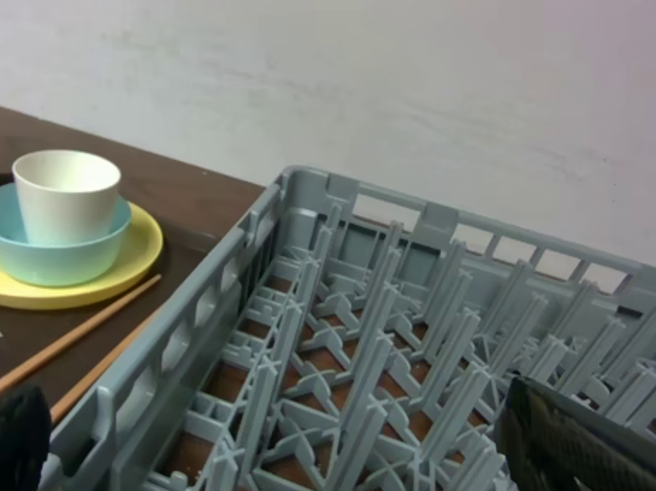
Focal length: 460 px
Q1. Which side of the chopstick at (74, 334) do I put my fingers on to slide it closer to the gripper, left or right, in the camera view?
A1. left

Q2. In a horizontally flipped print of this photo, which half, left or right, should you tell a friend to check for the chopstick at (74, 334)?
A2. right

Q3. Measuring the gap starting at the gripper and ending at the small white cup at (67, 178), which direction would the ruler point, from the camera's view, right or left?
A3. left

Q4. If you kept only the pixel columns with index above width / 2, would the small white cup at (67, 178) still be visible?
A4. no

